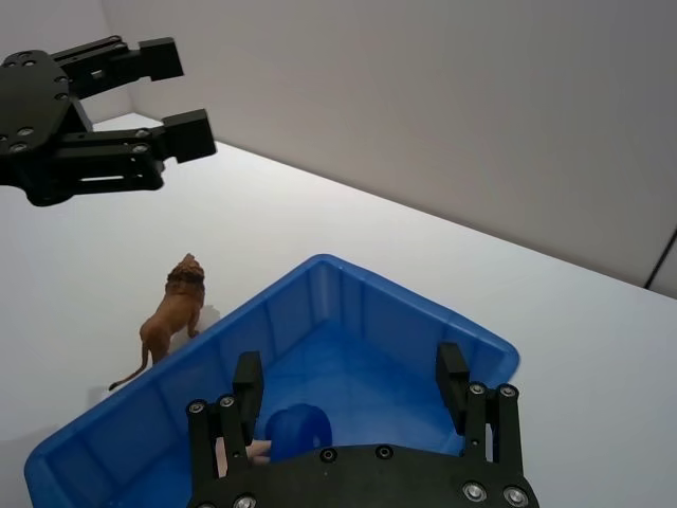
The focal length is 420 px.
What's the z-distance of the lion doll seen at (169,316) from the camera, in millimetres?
338 mm

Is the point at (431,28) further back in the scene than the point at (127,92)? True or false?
false

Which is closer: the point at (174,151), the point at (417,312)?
the point at (174,151)

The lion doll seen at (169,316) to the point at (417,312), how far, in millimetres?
198 mm

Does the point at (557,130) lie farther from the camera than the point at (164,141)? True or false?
true

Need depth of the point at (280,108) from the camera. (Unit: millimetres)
624 mm

